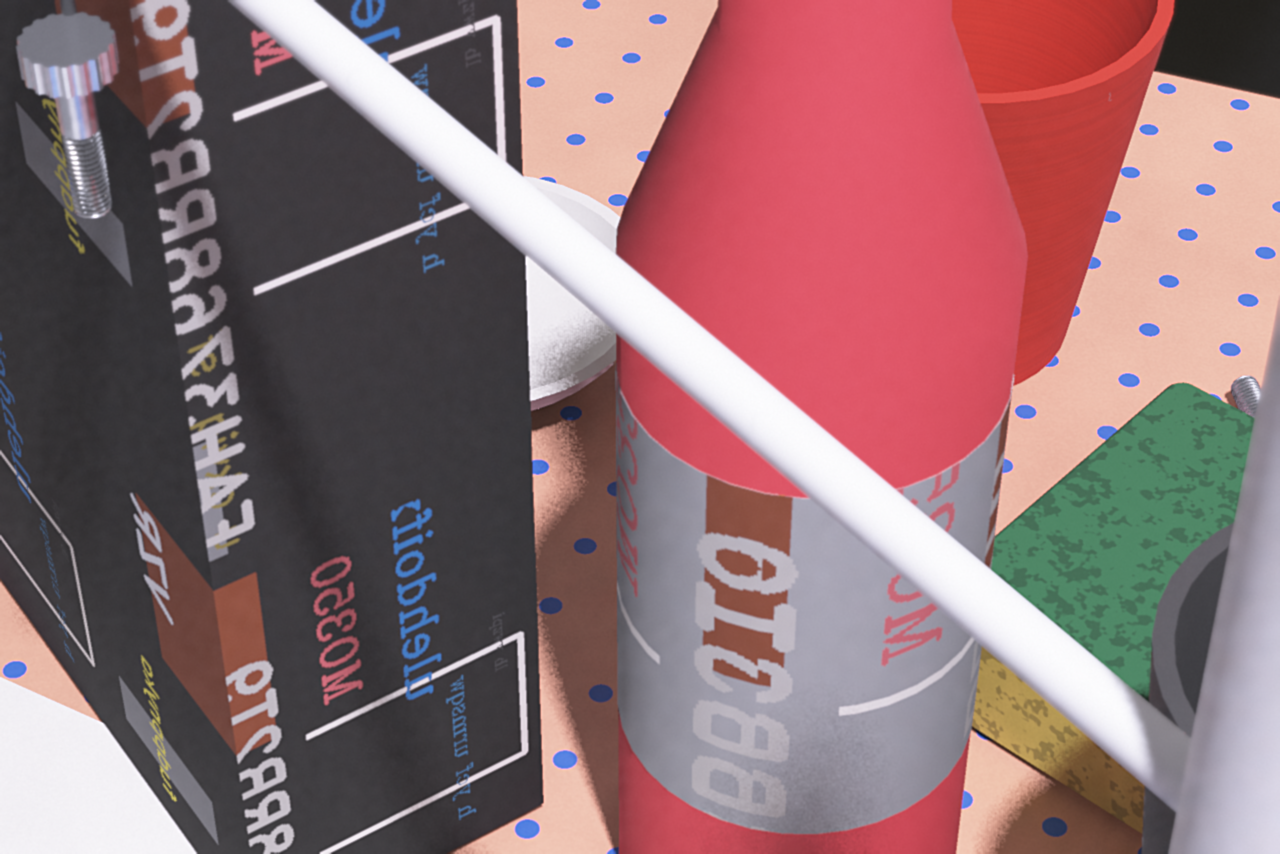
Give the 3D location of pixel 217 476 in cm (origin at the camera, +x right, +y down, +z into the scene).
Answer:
(-6.2, 0.7, 41.7)

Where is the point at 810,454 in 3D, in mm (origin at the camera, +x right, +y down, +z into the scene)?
(17, 3, 283)

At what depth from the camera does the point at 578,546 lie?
1.854 ft

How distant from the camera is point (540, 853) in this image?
50.8cm

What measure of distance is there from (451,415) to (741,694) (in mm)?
62

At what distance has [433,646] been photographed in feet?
1.540

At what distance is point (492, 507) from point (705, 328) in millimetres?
74

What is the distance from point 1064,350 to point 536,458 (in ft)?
0.383

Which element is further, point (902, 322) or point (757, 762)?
point (757, 762)

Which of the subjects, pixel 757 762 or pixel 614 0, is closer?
pixel 757 762

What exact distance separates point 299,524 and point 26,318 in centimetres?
6.4

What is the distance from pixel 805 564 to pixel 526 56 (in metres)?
0.296

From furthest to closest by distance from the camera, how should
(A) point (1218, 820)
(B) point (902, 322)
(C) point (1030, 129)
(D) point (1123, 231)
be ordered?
(D) point (1123, 231), (C) point (1030, 129), (B) point (902, 322), (A) point (1218, 820)

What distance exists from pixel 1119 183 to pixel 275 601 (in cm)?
28.1

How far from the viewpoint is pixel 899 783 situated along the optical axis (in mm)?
458

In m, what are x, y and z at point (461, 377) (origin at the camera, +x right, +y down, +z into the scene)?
(-0.027, -0.008, 0.436)

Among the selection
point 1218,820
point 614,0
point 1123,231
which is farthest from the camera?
point 614,0

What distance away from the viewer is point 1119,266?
0.630 meters

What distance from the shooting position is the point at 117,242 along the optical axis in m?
0.404

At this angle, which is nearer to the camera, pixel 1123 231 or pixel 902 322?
pixel 902 322

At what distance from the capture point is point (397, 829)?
493mm

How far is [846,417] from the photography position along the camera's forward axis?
39.9 cm

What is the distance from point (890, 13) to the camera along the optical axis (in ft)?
1.220
